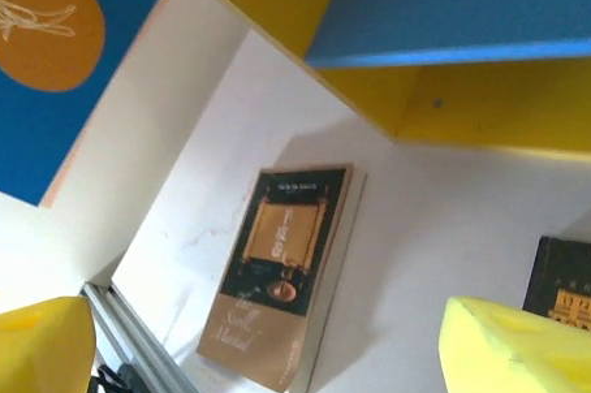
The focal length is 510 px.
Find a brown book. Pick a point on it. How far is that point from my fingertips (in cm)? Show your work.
Where the fingertips would meet: pixel (267, 322), depth ~ 9.4 cm
Brown book: pixel (281, 275), depth ~ 48.0 cm
Forward = object depth - fingertip depth = 48.0 - 9.4 = 38.6 cm
Right of the fingertips ~ 1.9 cm
Down from the fingertips ~ 9.4 cm
Straight-line distance = sqrt(forward**2 + right**2 + down**2) = sqrt(38.6**2 + 1.9**2 + 9.4**2) = 39.8 cm
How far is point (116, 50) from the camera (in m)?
0.755
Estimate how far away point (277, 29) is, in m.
0.376
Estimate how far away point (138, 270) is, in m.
0.704
